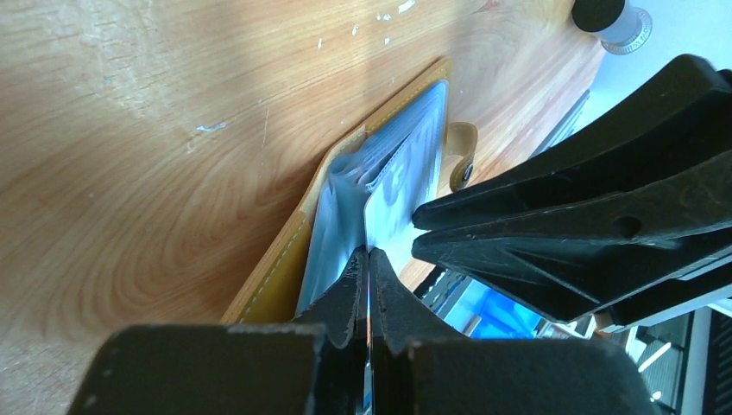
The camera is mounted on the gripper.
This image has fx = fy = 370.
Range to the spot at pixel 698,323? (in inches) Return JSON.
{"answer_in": 185.9}
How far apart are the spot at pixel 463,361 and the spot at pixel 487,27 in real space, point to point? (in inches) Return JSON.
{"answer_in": 7.5}
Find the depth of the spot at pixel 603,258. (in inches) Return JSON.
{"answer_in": 5.9}
